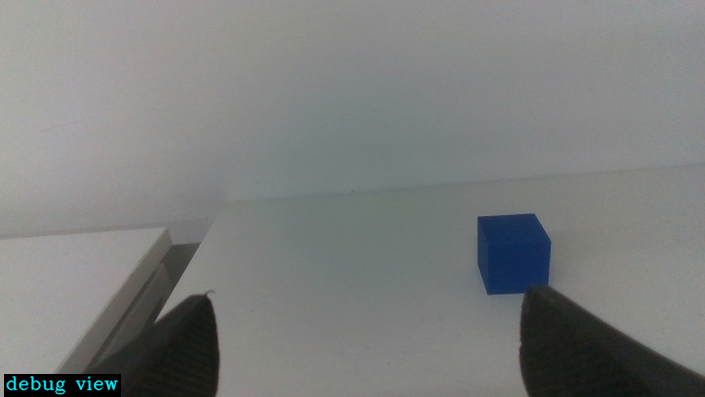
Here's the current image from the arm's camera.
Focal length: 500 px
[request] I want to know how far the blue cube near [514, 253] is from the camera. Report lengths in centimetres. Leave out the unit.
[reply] 39.8
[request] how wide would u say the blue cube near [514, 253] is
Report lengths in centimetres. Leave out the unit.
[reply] 5.8
